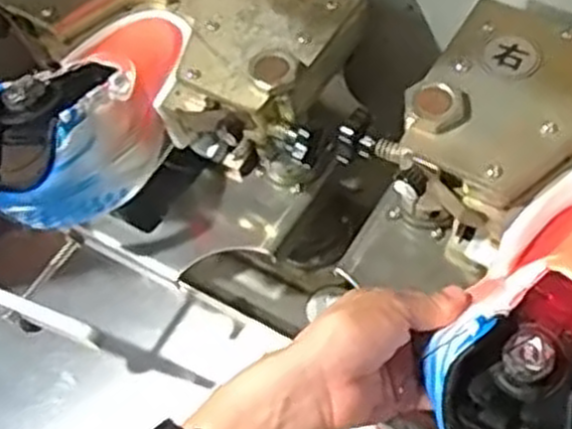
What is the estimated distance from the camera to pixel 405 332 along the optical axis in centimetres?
47.4

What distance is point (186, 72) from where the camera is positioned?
0.588 metres

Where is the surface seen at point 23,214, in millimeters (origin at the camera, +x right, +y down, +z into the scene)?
(-183, 0, 585)

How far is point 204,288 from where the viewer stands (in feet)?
2.591

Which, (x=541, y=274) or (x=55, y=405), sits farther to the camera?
(x=55, y=405)

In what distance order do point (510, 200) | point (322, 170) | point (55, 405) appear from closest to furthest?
point (510, 200), point (322, 170), point (55, 405)

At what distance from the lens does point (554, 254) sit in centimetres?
48.4

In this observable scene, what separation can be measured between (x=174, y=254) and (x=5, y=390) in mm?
251

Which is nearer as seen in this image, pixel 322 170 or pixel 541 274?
pixel 541 274

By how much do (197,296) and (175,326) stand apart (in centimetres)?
3.5

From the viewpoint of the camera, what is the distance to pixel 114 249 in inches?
25.53

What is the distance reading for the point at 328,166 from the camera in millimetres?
645

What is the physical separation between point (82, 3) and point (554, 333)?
44.5 centimetres

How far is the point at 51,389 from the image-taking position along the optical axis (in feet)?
2.457

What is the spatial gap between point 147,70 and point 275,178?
0.132 m

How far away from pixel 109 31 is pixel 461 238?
32.9 centimetres

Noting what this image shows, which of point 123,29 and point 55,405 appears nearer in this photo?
point 123,29

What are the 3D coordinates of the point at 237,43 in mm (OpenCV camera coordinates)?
(-35, -128, 600)

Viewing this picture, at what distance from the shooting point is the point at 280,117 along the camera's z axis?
1.918ft

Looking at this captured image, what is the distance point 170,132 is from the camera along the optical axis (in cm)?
64.3

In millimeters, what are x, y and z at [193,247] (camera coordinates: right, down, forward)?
(-71, 26, 634)

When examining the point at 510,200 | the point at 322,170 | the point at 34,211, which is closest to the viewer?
the point at 510,200

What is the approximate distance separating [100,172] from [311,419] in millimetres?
240
